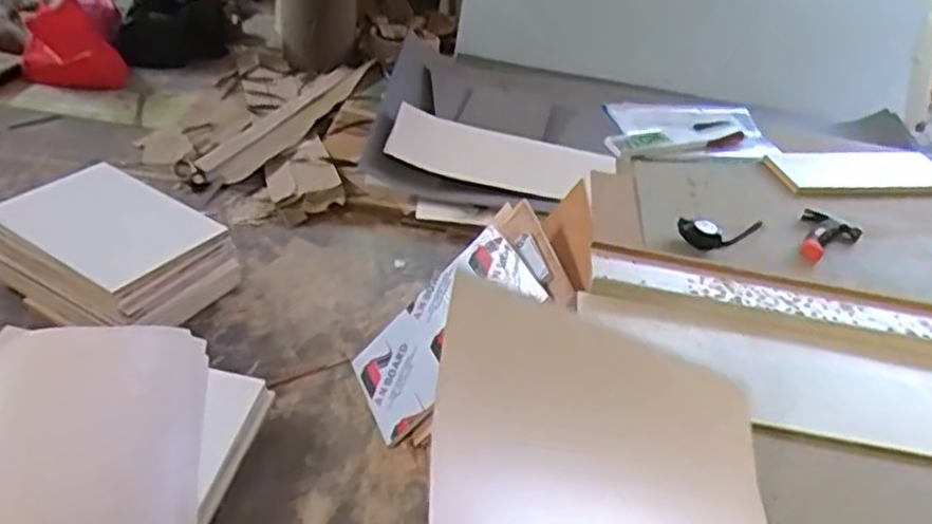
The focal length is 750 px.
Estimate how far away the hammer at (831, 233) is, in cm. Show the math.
Edge pixels: (806, 235), (862, 235)
Real size across the line of sight ≈ 10.1 cm
Size in pixels = 862 − 806 = 56 px
Depth = focal length × real size / size in pixels = 750 × 10.1 / 56 = 135.3 cm
